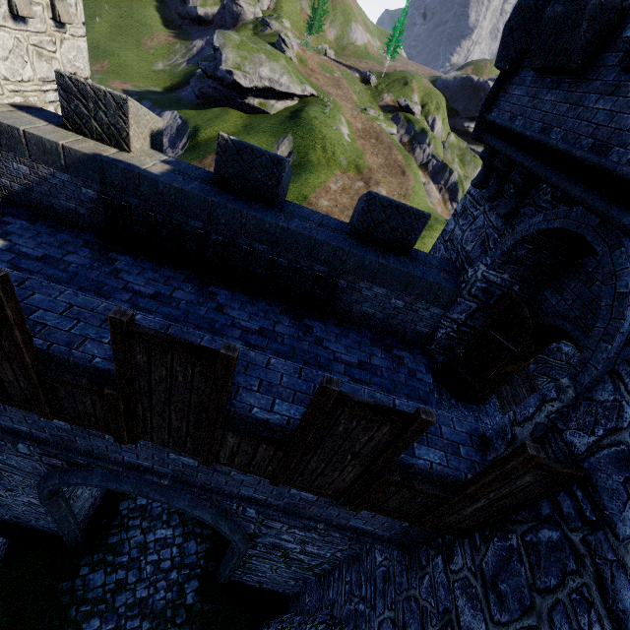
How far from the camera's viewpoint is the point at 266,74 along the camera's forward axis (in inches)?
1542

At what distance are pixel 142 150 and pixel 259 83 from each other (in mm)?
41670

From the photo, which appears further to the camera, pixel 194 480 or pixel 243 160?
pixel 243 160

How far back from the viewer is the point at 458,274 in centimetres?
697

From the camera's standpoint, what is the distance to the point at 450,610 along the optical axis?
4.22m

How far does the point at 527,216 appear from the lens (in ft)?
17.9

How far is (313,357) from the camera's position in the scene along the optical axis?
6.09 metres

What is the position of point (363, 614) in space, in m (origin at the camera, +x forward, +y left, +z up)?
(6.21, -0.96, -5.91)

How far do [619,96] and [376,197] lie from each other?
341 cm

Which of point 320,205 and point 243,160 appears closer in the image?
point 243,160

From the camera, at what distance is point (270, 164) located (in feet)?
19.8

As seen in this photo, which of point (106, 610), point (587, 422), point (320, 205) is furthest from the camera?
point (320, 205)

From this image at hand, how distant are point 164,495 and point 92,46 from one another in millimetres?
73569

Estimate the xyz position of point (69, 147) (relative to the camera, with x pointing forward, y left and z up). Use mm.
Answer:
(5723, 4462, 3049)

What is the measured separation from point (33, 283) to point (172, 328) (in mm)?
1816

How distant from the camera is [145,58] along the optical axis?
53281 mm

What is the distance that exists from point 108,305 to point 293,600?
11.8m

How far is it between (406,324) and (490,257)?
84.5 inches

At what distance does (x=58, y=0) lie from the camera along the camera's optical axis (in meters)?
6.39

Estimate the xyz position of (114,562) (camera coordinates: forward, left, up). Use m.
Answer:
(10.40, 6.61, -8.17)

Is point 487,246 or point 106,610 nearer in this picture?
point 487,246

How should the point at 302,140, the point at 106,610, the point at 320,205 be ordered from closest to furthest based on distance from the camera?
1. the point at 106,610
2. the point at 320,205
3. the point at 302,140

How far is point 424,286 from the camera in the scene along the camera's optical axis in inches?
254
